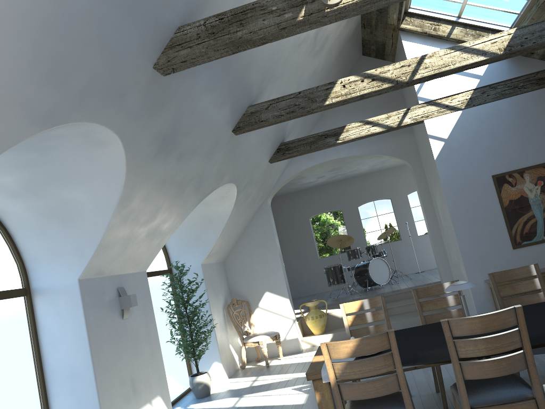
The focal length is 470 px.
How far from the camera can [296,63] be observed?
578 centimetres

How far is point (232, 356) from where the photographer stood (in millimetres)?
7746

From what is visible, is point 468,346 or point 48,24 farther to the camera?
point 468,346

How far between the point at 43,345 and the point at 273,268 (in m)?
4.57

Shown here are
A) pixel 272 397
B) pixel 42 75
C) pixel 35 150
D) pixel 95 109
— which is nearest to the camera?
pixel 42 75

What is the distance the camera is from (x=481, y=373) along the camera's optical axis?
9.16 feet

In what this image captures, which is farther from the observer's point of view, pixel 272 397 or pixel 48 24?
pixel 272 397

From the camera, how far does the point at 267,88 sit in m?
5.45

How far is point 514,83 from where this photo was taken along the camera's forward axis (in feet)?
21.7

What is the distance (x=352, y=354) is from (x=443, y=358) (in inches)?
29.1

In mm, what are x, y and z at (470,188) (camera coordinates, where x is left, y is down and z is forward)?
(-2767, -227, 6587)

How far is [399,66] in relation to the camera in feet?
16.3

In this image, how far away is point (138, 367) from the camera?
4.88 meters

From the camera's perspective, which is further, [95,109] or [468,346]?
[95,109]

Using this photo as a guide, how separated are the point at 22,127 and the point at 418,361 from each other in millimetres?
2895

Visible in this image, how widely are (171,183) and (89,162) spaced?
1099mm

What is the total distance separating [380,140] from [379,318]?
412 cm

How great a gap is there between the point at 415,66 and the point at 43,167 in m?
3.70

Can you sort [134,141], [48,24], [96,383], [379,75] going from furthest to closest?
[379,75] → [96,383] → [134,141] → [48,24]

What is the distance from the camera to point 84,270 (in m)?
4.26

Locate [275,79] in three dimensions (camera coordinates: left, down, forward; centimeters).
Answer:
(-4, -146, 551)

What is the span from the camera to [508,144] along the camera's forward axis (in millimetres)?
6538

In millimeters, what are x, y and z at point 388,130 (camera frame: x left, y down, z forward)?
(-1719, -1089, 6975)
